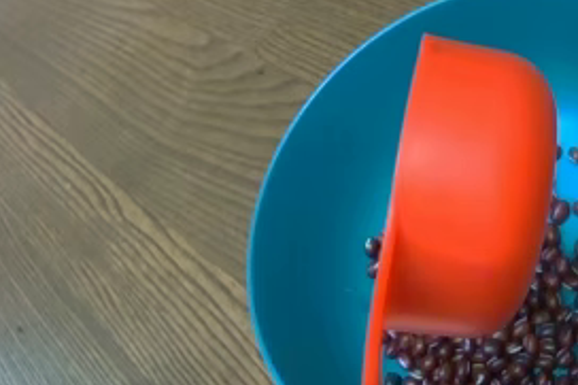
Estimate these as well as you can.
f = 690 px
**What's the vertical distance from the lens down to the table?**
Roughly 28.6 cm.

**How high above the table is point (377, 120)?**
Roughly 7.8 cm.

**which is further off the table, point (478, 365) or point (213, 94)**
Point (478, 365).

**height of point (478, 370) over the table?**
Roughly 4.4 cm.

